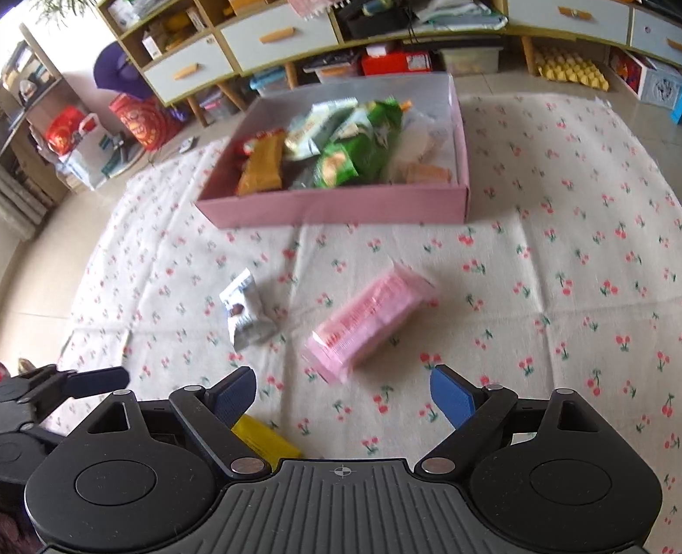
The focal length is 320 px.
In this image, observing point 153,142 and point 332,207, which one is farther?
point 153,142

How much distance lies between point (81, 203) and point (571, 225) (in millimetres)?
2235

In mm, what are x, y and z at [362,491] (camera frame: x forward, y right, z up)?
(49, 4, -38)

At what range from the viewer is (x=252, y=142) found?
0.336 metres

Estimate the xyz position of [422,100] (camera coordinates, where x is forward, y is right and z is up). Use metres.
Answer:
(0.343, 0.097, 0.214)

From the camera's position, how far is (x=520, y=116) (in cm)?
30.2

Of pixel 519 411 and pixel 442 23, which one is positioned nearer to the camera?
pixel 519 411

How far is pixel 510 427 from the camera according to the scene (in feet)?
0.250

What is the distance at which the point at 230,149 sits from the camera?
0.334m

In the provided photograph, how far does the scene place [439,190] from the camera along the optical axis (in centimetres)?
22.5

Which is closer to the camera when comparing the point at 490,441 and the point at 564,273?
the point at 490,441

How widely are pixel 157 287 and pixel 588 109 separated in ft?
1.821

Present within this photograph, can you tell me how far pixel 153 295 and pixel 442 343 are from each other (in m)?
0.296

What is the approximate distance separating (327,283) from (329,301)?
0.016 meters

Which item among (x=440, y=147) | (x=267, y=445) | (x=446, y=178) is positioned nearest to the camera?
(x=267, y=445)

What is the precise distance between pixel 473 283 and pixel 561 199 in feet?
0.413

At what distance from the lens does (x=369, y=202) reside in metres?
0.253

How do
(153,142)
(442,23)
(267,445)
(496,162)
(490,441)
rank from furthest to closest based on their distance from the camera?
(153,142)
(442,23)
(496,162)
(267,445)
(490,441)

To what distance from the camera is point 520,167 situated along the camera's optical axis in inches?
10.49

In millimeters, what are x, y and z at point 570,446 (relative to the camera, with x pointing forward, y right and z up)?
(51, 51, -37)

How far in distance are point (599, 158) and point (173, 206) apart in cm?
51.3

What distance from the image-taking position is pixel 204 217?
13.81 inches

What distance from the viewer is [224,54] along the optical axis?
0.889m
